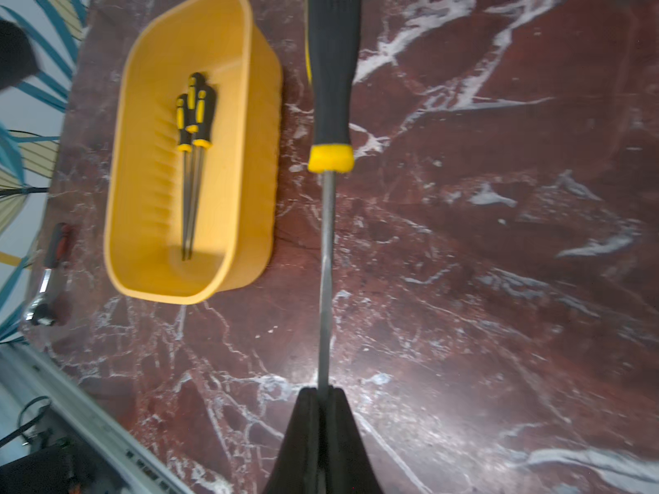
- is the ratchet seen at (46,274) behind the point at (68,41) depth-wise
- No.
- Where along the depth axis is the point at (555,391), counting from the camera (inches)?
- 6.6 inches.
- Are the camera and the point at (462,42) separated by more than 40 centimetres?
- No.
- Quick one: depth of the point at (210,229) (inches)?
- 11.4 inches.
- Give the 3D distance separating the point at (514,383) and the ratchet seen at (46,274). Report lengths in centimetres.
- 59.8 centimetres.
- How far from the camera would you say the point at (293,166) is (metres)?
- 0.257 metres.
